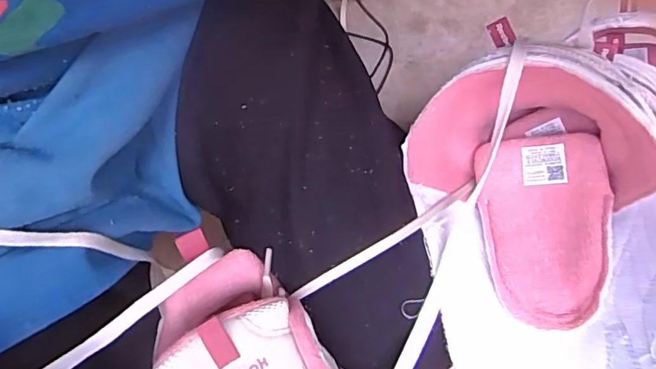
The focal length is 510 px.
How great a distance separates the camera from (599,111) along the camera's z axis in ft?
0.937

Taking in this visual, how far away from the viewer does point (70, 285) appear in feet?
0.938

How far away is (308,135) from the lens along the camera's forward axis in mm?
292

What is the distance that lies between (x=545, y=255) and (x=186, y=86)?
9.44 inches

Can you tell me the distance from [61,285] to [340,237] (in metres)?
0.149

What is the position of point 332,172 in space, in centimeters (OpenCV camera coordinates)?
(0.3, -0.7, 28.9)

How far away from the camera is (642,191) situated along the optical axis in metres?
0.266

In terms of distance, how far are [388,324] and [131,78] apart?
0.662 ft

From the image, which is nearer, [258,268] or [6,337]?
[6,337]

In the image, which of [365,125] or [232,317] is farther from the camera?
[365,125]

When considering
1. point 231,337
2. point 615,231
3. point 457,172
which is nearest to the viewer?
point 231,337

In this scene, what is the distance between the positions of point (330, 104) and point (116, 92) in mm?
123

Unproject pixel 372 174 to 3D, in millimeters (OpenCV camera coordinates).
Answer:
(26, -7, 297)

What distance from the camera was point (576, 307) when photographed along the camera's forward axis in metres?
0.281

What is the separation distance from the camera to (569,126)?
0.338 m

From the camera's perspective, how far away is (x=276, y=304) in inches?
10.70

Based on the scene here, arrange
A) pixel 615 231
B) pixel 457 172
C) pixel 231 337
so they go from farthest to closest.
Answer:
pixel 457 172 → pixel 615 231 → pixel 231 337

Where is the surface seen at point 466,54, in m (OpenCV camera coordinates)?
(0.212, -0.199, 0.755)

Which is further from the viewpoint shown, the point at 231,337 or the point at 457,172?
the point at 457,172

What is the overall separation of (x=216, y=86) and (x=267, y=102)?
0.036 meters

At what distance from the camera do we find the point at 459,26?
2.478ft

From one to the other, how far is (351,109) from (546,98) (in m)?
0.127

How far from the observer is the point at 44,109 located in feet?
0.955
